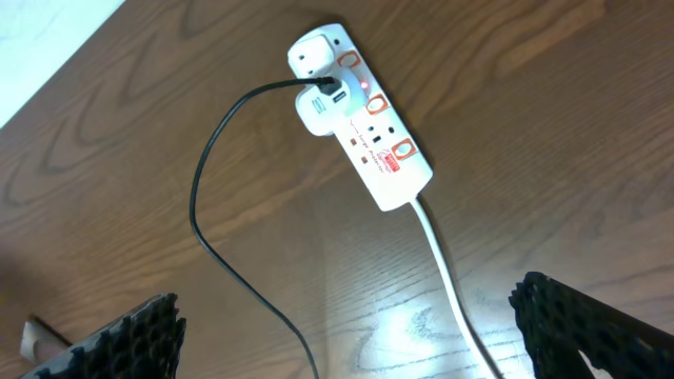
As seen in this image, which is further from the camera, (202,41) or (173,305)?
(202,41)

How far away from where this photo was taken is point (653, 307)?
0.32 metres

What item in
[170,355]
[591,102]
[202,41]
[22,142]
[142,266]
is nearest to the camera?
[170,355]

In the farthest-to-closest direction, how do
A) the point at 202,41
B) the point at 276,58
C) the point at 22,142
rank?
the point at 22,142 > the point at 202,41 > the point at 276,58

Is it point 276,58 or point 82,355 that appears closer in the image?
point 82,355

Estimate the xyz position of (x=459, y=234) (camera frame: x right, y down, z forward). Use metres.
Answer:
(0.134, 0.049, 0.363)

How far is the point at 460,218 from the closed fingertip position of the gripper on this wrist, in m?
0.30

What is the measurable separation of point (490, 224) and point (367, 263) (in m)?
0.14

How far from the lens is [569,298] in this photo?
0.08 metres

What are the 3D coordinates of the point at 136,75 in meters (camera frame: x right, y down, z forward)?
(-0.271, -0.155, 0.465)

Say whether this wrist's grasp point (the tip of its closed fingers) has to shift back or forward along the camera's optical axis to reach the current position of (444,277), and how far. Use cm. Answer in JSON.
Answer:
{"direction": "forward", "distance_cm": 27.3}

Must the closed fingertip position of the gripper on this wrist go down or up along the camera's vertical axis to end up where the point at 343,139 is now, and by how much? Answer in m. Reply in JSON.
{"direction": "up", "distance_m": 0.087}

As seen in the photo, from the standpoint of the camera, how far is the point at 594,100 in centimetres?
31.6

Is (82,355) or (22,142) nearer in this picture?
(82,355)

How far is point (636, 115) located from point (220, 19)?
1.487ft

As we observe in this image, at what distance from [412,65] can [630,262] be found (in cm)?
28.5

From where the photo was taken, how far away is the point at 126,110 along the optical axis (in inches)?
18.72

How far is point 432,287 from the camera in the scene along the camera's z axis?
0.38m

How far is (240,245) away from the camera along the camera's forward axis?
0.44 meters

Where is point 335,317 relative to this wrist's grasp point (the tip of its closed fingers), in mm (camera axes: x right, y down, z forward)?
(2, 123, 320)

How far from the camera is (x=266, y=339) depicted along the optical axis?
0.45m

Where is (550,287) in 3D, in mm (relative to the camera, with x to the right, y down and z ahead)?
(52, 24, 82)

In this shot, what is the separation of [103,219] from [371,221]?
406 mm

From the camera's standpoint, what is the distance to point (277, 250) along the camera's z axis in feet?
1.41

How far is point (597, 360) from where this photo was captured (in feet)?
0.21

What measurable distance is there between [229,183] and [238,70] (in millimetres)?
142

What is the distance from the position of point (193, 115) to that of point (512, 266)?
0.42 m
